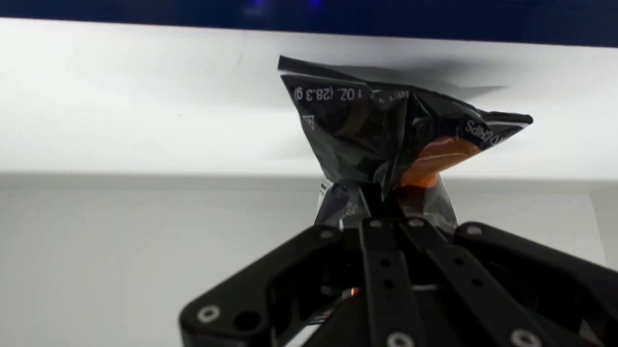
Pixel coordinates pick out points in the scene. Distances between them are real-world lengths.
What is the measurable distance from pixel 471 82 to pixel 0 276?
535mm

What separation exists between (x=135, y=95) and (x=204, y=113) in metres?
0.042

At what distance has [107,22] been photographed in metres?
0.147

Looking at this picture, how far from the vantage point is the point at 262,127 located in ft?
0.850

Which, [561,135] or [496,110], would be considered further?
[561,135]

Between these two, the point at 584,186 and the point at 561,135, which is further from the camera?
the point at 584,186

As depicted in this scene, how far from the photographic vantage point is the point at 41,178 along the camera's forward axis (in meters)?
0.395

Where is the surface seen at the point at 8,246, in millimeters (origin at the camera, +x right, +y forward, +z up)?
(-364, 422, -92)

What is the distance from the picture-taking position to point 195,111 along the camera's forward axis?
0.754 ft

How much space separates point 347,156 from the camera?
0.154 m

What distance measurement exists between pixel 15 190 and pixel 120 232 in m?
0.139

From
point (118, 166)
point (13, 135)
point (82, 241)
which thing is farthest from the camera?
point (82, 241)

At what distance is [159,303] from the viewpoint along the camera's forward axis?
42.3 cm

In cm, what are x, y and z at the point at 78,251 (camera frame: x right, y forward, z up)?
(-28.3, 42.7, -9.9)

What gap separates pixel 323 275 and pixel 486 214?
0.417 m

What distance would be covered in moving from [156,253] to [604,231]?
0.588m

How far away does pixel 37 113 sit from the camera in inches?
9.11

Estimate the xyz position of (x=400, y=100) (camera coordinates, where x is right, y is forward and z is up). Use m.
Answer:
(0.035, 0.141, 0.028)

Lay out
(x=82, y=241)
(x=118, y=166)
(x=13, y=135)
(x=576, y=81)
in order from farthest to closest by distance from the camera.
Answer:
1. (x=82, y=241)
2. (x=118, y=166)
3. (x=13, y=135)
4. (x=576, y=81)

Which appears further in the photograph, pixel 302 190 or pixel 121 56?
pixel 302 190

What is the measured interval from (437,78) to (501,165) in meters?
0.210

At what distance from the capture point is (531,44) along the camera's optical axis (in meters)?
0.163

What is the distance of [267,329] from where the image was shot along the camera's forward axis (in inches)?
3.20
